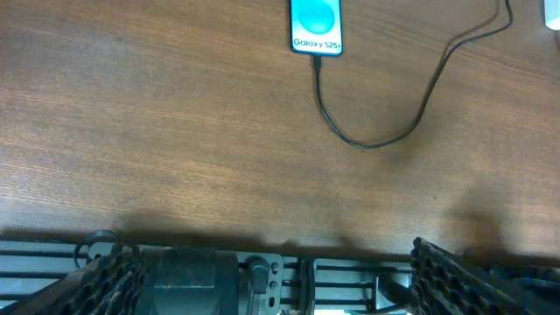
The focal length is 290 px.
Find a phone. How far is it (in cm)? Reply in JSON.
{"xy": [316, 16], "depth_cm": 39.6}
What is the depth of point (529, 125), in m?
0.487
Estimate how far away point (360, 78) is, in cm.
41.2
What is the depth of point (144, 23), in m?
0.344
